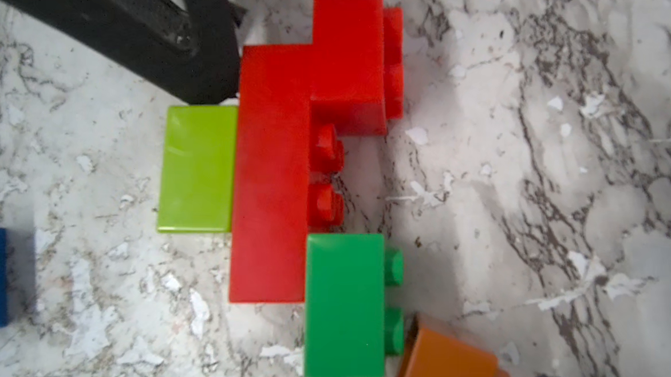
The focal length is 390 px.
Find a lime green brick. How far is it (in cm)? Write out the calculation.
Position in the image: (202, 127)
Edges: (163, 166), (233, 171)
Size in pixels = sqrt((233 - 163)^2 + (171 - 166)^2) = 70 px
Real size ≈ 1.9 cm
Depth = focal length * real size / size in pixels = 390 * 1.9 / 70 = 10.6 cm
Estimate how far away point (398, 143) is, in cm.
13.0
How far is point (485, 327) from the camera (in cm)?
11.9
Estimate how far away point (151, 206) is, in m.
0.132
